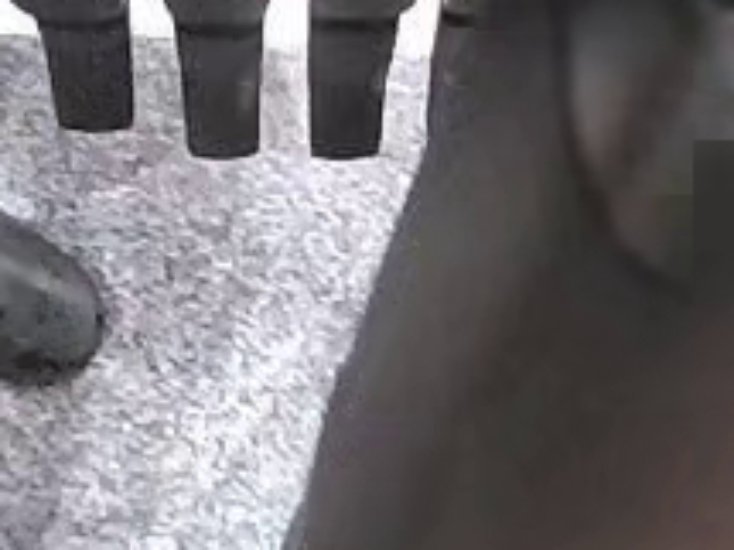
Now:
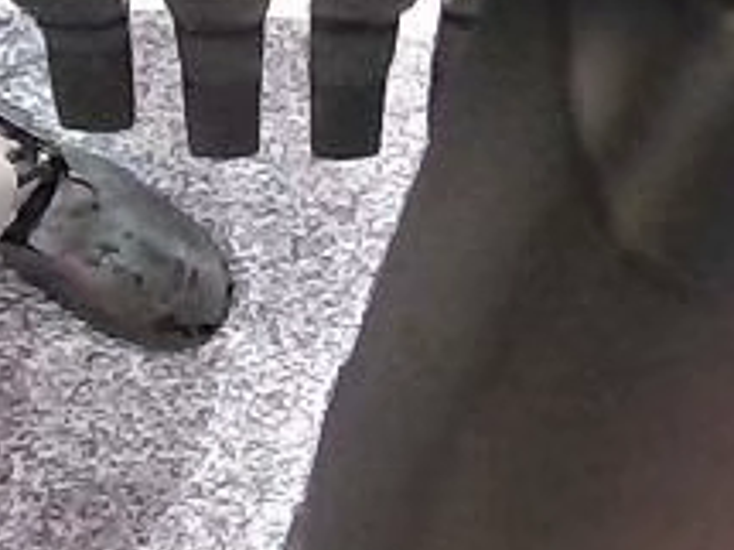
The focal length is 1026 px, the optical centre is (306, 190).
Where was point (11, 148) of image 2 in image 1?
out of view
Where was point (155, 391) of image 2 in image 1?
[28, 428]
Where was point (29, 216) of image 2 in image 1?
out of view
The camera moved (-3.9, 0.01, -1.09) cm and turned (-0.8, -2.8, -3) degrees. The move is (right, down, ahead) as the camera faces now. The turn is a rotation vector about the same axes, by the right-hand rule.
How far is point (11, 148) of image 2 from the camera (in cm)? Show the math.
Match in image 1: out of view, so can't triangulate
Estimated depth ≈ 45.2 cm
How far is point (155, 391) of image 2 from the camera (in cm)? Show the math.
Match in image 1: (28, 428)
Lens distortion: small
Without the rotation = (28, 428) rotated by (0.8, 2.8, 3) degrees = (70, 397)
Disparity in x = 70 - 155 = -85 px
Pixels from centre = 70 - 306 = -236 px
Depth = (focal length · move right - pixels from centre · move ahead) / disparity = (1026 · (-3.9) - (-236) · (-1.09)) / (-85) = (-4001.4 - 257.24) / (-85) = -4258.64 / (-85) = 50.1 cm
